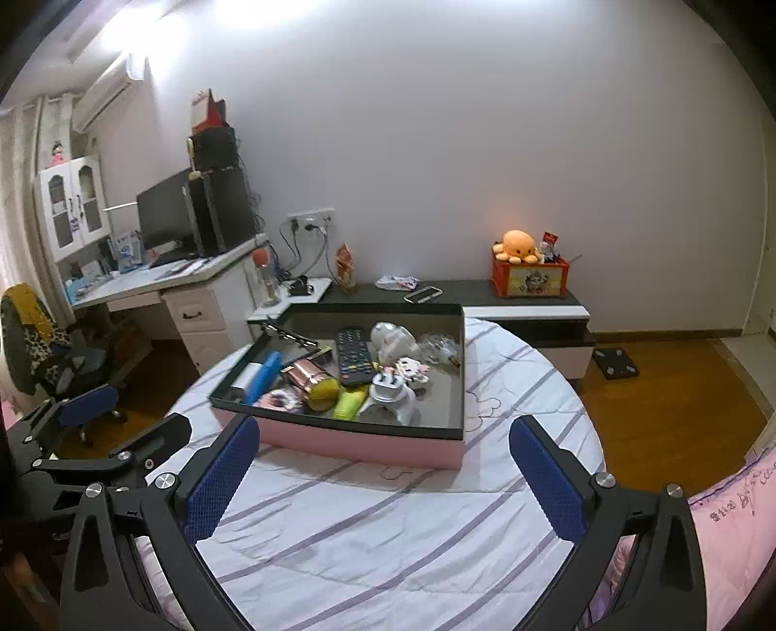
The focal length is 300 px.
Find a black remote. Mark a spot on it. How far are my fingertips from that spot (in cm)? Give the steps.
Where the fingertips would meet: pixel (384, 415), depth ~ 12.9 cm
Black remote: pixel (354, 356), depth ~ 38.9 cm
Forward = object depth - fingertip depth = 38.9 - 12.9 = 26.0 cm
Right of the fingertips ~ -3.7 cm
Down from the fingertips ~ -0.7 cm
Total distance = sqrt(forward**2 + right**2 + down**2) = sqrt(26.0**2 + (-3.7)**2 + (-0.7)**2) = 26.3 cm
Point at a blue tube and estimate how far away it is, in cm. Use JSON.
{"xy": [262, 382], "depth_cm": 35.0}
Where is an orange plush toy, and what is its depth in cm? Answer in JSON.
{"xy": [518, 246], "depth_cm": 108.6}
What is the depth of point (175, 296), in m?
1.01
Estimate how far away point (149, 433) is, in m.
0.10
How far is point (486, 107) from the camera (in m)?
0.96
